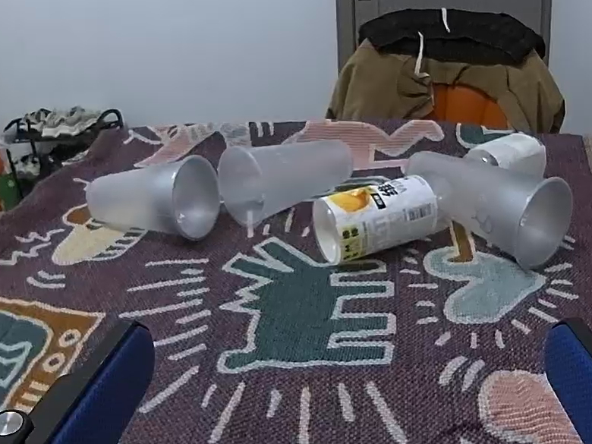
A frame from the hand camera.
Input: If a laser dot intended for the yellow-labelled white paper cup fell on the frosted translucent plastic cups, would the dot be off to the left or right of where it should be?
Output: left
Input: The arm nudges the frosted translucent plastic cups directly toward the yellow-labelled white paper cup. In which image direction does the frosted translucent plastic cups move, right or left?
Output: right
